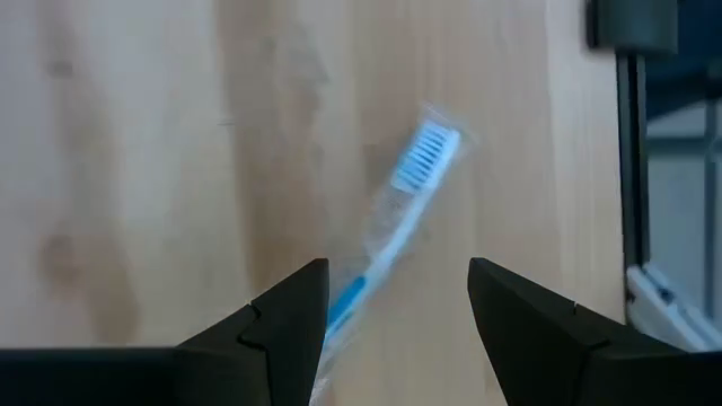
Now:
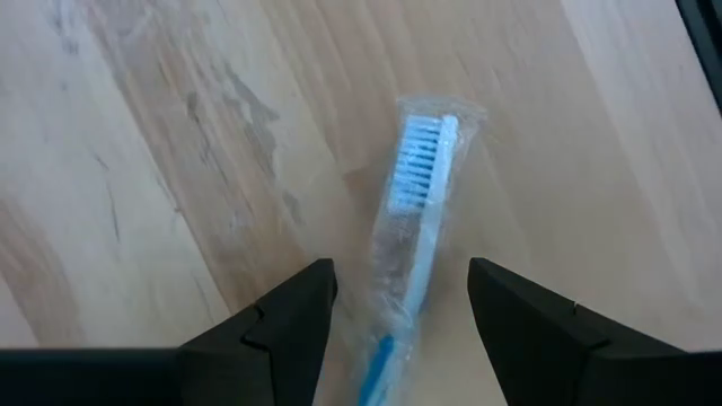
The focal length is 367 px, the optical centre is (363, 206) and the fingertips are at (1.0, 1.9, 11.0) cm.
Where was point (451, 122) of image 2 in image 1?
[455, 135]
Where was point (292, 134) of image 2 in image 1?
[335, 99]
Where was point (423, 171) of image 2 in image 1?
[426, 163]
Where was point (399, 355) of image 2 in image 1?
[367, 293]
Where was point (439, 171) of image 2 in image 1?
[437, 169]
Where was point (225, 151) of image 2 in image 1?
[280, 95]
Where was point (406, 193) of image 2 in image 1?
[409, 174]
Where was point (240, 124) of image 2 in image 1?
[299, 77]
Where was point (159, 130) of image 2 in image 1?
[237, 60]
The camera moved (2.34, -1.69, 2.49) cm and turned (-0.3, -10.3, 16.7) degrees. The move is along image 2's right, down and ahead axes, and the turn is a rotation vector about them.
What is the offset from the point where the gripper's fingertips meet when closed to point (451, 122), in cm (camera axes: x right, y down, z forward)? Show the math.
Match in image 1: (455, 135)
Lens distortion: small
With the camera's turn undone = (455, 135) rotated by (0.3, 10.3, -16.7) degrees = (502, 94)
Disparity in x = 502 - 451 = 51 px
Pixels from centre = 502 - 363 = 139 px
Depth = (focal length * move right - pixels from centre * move ahead) / disparity = (367 * 2.34 - 139 * 2.49) / 51 = (858.78 - 346.11) / 51 = 512.67 / 51 = 10.1 cm
Right of the camera = (x - centre x) * depth / focal length = (451 - 363) * 10.1 / 367 = 2.4 cm
Down from the camera = (y - centre y) * depth / focal length = (122 - 206) * 10.1 / 367 = -2.3 cm
From the fingertips = (right, down, depth) - fingertips = (2.4, -2.3, 10.1) - (1.0, 1.9, 11.0) = (1.4, -4.2, -0.9) cm
Between the fingers? no
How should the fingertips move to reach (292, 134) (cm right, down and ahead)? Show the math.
Match in image 1: (335, 99)
Lens distortion: small
With the camera's turn undone = (335, 99) rotated by (0.3, 10.3, -16.7) degrees = (370, 100)
Disparity in x = 370 - 292 = 78 px
Pixels from centre = 370 - 363 = 7 px
Depth = (focal length * move right - pixels from centre * move ahead) / disparity = (367 * 2.34 - 7 * 2.49) / 78 = (858.78 - 17.43) / 78 = 841.35 / 78 = 10.8 cm
Right of the camera = (x - centre x) * depth / focal length = (292 - 363) * 10.8 / 367 = -2.1 cm
Down from the camera = (y - centre y) * depth / focal length = (134 - 206) * 10.8 / 367 = -2.1 cm
From the fingertips = (right, down, depth) - fingertips = (-2.1, -2.1, 10.8) - (1.0, 1.9, 11.0) = (-3.1, -4.0, -0.2) cm
Between the fingers? no
